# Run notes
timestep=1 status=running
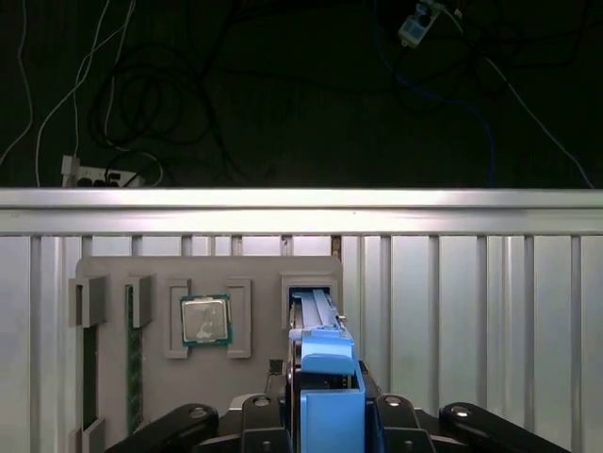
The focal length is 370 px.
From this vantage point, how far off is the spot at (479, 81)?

~114.3 cm

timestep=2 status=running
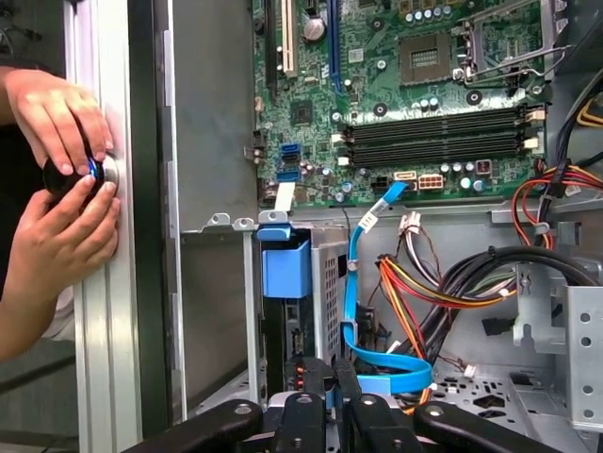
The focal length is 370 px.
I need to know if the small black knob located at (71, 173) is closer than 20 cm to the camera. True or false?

false

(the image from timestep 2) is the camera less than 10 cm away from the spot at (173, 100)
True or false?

false

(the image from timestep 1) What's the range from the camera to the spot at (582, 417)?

~30.3 cm

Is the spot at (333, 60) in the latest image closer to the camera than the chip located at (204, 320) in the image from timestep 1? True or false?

false

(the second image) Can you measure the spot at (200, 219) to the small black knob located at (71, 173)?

~22.2 cm

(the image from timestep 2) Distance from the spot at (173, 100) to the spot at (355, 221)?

~19.1 cm

